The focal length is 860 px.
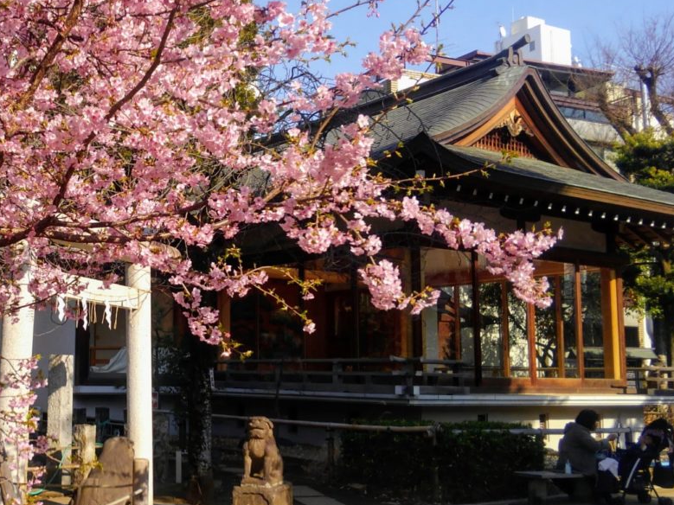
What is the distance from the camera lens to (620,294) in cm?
1659

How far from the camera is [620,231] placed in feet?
54.9

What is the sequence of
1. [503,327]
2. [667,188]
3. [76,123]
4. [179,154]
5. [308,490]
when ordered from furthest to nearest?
[667,188] → [503,327] → [308,490] → [179,154] → [76,123]

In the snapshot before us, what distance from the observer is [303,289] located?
5.62 meters

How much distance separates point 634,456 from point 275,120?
7.24m

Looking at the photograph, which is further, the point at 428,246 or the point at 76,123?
the point at 428,246

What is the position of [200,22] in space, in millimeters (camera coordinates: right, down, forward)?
(-1386, -2329, 8600)

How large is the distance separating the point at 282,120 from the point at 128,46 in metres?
3.97

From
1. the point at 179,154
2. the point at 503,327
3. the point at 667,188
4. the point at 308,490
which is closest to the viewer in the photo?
the point at 179,154

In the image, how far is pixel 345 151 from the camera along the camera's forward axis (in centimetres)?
489

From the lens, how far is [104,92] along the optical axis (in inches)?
196

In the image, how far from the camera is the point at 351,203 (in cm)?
529

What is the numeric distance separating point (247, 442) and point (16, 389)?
3.16 metres

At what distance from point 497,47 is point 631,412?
95.5 feet

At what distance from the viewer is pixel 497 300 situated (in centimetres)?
1495

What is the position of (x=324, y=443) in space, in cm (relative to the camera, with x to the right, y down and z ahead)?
(-20, 313, 1414)

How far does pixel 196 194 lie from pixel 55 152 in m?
4.20

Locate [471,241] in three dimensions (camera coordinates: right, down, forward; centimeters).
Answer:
(89, -7, 569)

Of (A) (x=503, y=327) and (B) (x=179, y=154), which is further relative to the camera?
(A) (x=503, y=327)

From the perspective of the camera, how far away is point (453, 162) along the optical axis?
12292mm

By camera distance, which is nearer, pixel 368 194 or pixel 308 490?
pixel 368 194

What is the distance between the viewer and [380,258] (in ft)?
44.3

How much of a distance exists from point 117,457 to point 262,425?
245 centimetres
